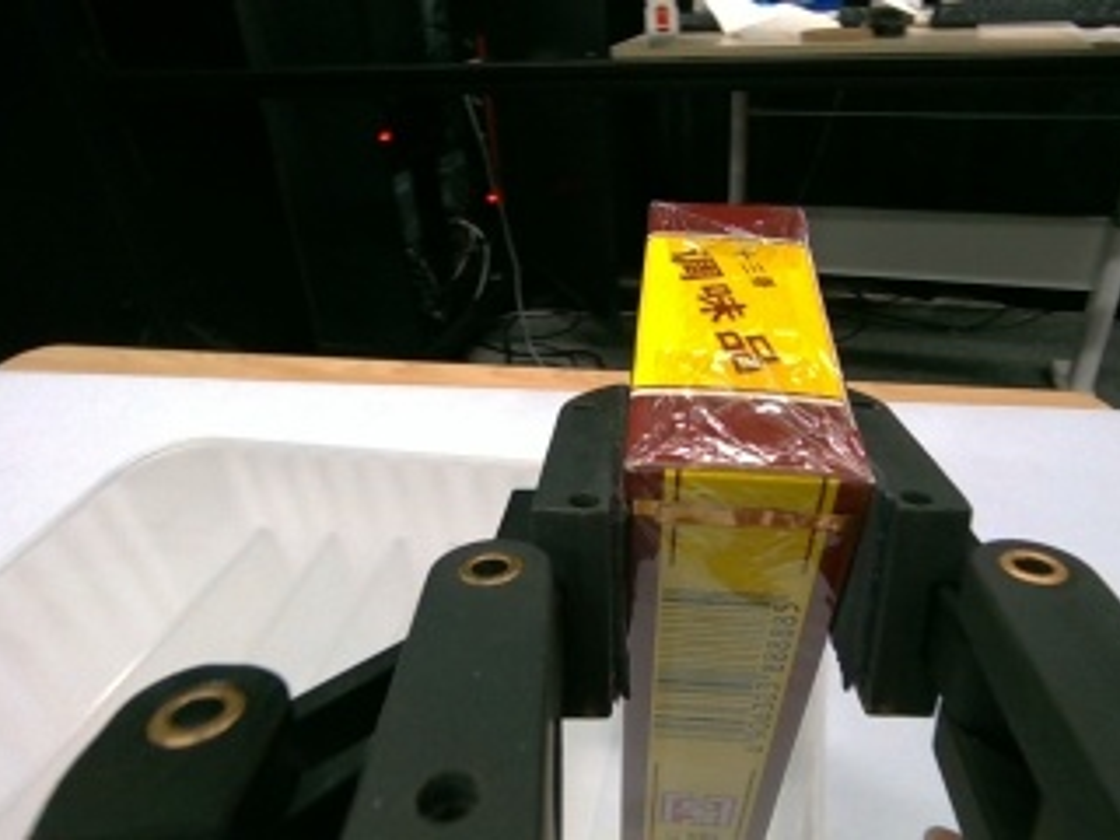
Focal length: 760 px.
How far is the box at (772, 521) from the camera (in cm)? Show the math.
True span ~ 2.4 cm
Opposite edges: (635, 521), (862, 521)
Span in pixels = 862 - 635 = 227 px
Depth = focal length * true span / span in pixels = 760 * 2.4 / 227 = 8.0 cm
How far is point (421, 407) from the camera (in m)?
0.454
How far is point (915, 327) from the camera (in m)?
1.996
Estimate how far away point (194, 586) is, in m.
0.276
